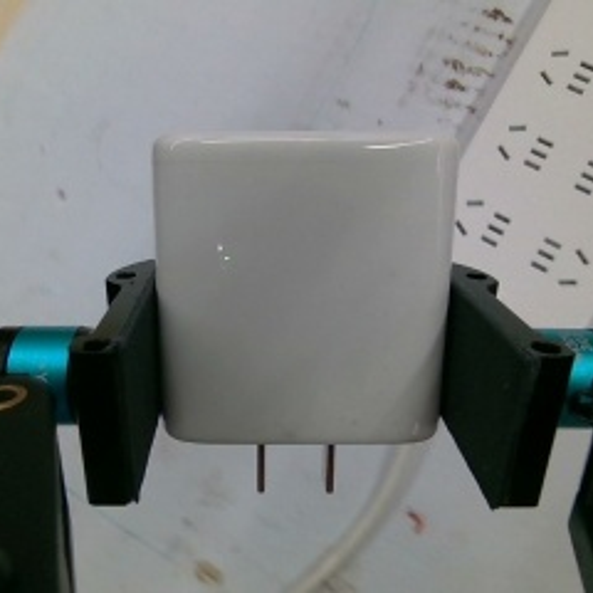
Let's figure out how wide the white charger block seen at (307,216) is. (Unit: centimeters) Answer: about 4.9 centimeters
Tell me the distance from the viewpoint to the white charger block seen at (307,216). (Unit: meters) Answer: about 0.088 meters
